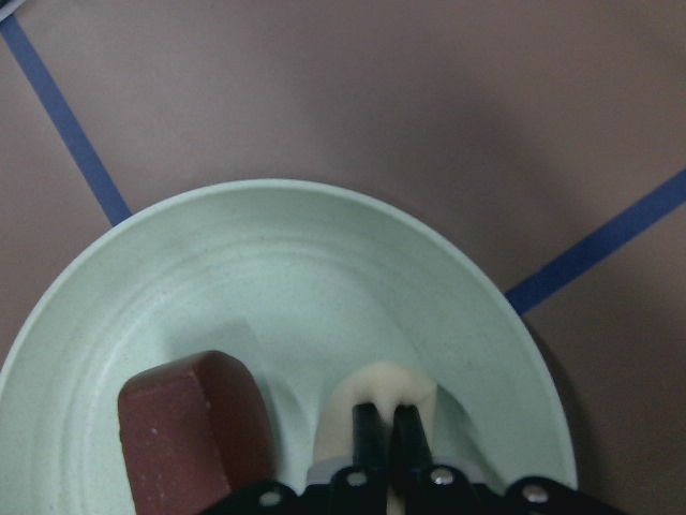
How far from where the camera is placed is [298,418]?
0.593 feet

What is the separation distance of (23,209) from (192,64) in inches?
3.83

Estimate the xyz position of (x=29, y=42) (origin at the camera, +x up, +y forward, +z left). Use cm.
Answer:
(10.0, 22.9, 14.8)

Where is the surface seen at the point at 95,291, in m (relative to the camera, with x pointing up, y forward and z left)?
(-0.013, 0.185, 0.094)

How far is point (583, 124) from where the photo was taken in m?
0.186

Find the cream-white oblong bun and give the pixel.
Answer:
(381, 382)

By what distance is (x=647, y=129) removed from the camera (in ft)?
0.597

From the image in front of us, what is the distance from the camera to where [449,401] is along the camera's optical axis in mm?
172

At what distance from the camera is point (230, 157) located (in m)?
0.205

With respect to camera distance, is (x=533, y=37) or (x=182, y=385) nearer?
(x=182, y=385)

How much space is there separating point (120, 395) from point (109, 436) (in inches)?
1.95

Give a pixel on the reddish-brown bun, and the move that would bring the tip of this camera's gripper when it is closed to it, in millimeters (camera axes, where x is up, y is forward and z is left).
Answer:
[192, 420], offset (11, -17, 57)

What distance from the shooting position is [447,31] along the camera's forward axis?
0.199 meters

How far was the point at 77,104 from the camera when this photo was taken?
0.220 meters

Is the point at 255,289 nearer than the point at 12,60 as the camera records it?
Yes

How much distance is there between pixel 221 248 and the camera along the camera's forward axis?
0.620 feet

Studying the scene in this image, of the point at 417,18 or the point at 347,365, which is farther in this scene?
the point at 417,18

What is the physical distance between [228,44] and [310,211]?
9.2 cm

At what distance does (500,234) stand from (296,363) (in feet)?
0.293
